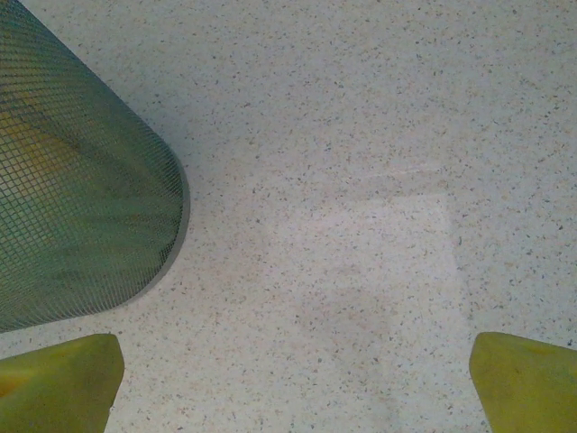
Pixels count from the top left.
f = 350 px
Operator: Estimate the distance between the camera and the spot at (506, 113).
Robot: It's roughly 13.2in from the lens.
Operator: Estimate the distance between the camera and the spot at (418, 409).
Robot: It's roughly 11.9in from the lens.
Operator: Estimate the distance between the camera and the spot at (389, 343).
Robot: It's roughly 12.4in from the lens.
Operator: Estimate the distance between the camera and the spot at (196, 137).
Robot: It's roughly 15.1in from the lens.
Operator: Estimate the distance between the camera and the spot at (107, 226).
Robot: It's roughly 8.5in from the lens.
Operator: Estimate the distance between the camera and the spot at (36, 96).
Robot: It's roughly 6.1in from the lens.
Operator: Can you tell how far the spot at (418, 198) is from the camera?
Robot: That's 13.2in.
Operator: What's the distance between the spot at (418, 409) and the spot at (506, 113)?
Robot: It's about 11.2in.
